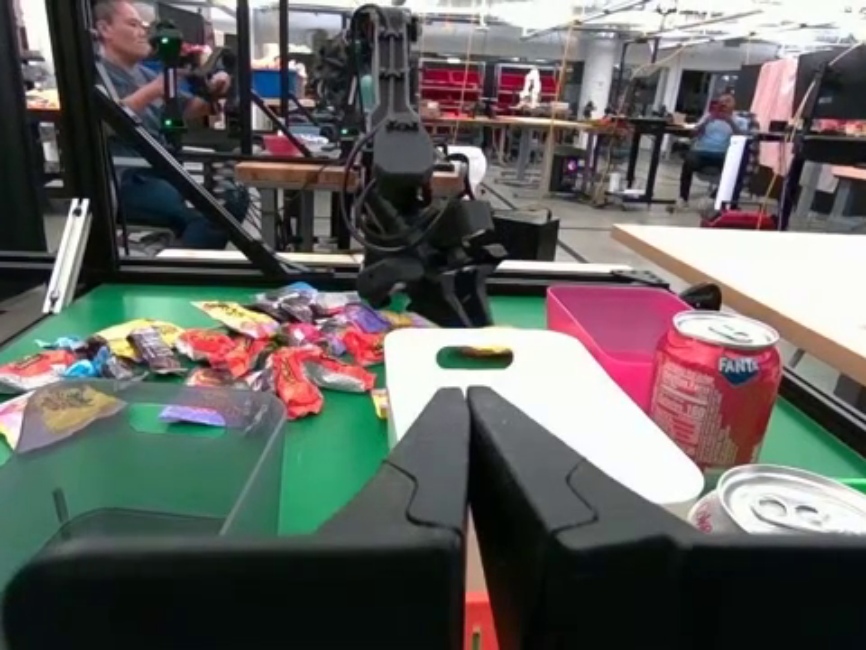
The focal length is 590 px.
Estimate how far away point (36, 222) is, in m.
2.77
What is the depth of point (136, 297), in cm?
70.7
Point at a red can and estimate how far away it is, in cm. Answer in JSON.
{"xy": [718, 360], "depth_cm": 31.0}
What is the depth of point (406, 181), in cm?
55.8
